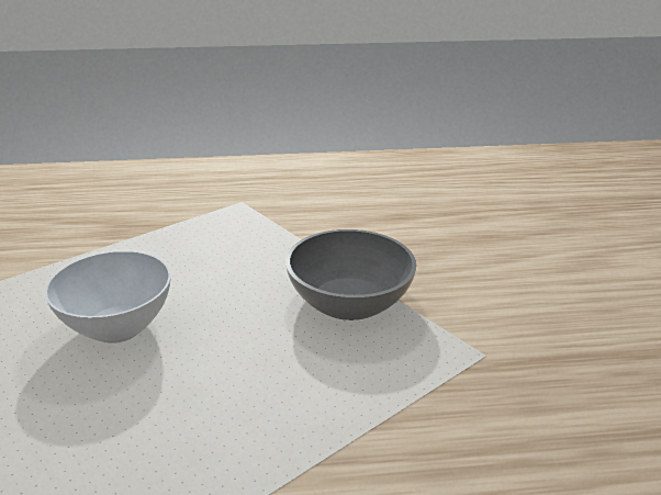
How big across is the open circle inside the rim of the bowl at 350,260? 11 cm
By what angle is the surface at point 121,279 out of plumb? 32°
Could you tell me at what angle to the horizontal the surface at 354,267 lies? 48°
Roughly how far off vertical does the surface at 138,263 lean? 18°
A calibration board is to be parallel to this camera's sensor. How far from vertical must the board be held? 30°
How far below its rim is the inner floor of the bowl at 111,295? 4 cm
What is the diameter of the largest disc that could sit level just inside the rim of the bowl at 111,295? 10 cm
